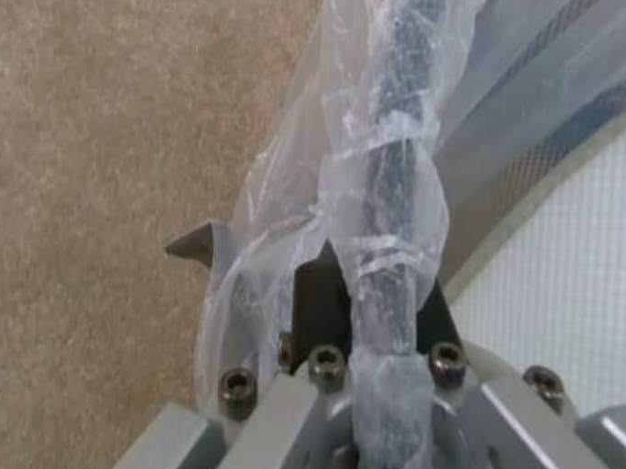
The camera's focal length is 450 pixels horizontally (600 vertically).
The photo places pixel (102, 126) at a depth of 15 inches.
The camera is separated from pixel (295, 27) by 19 inches.
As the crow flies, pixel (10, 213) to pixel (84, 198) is 2 inches.
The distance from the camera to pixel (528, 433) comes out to 3 inches.
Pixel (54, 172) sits 14 inches from the camera.
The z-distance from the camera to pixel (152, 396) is 12 inches.
